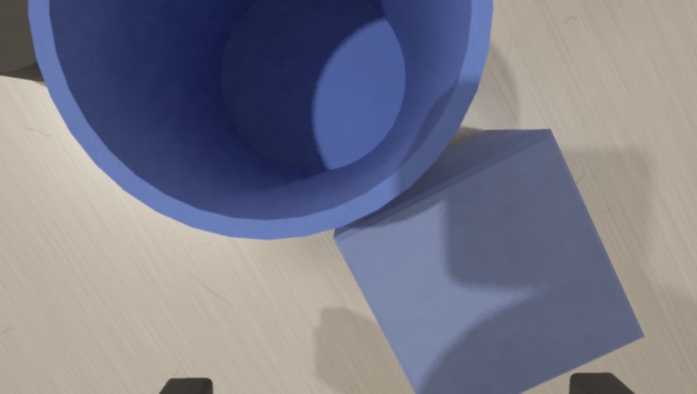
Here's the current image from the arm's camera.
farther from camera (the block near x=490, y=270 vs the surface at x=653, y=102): surface at x=653, y=102
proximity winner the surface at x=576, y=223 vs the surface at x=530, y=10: surface at x=576, y=223
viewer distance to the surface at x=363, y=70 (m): 0.15
